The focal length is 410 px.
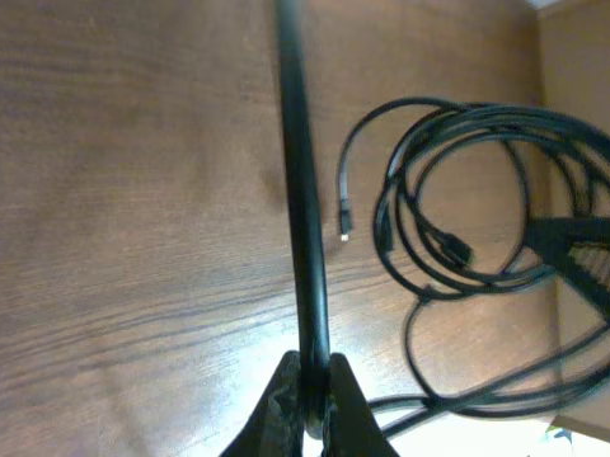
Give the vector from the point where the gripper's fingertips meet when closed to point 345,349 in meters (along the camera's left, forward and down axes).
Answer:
(-0.035, 0.290, 0.080)

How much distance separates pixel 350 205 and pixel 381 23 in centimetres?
20.3

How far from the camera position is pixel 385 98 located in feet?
1.43

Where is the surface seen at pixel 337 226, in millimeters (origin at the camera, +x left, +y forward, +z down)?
(-30, 381, -2)

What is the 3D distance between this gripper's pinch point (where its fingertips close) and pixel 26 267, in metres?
0.20

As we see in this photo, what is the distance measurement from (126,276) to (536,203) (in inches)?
27.44

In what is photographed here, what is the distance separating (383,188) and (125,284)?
0.26 metres

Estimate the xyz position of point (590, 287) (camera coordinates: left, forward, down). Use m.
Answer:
(-0.147, 0.204, 0.030)

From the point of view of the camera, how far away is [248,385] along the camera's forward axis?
1.028ft

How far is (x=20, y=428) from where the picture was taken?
221 millimetres

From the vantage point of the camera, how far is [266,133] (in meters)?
0.33

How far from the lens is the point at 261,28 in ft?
1.08

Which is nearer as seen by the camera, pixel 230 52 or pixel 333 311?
pixel 230 52

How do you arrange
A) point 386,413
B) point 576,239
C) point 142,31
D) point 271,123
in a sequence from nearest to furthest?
point 576,239
point 142,31
point 271,123
point 386,413

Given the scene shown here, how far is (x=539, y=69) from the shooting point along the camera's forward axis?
0.74m

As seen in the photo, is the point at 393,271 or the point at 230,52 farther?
the point at 393,271

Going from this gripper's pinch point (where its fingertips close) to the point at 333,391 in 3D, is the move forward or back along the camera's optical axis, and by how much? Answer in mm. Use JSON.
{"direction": "back", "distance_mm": 23}

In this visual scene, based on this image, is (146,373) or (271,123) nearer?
(146,373)

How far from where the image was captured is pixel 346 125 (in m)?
0.39

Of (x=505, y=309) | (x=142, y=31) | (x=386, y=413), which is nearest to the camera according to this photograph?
(x=142, y=31)

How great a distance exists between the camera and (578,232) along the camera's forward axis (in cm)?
21.5

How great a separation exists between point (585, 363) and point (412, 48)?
68.1 cm

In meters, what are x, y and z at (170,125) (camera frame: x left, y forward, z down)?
(0.089, 0.277, -0.069)

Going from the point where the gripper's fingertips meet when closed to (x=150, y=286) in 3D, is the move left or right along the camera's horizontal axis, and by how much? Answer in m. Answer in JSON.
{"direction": "left", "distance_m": 0.101}

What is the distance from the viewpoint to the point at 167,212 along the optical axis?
0.902 feet

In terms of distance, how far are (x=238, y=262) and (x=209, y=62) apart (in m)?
0.14

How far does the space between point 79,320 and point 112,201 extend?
0.07 meters
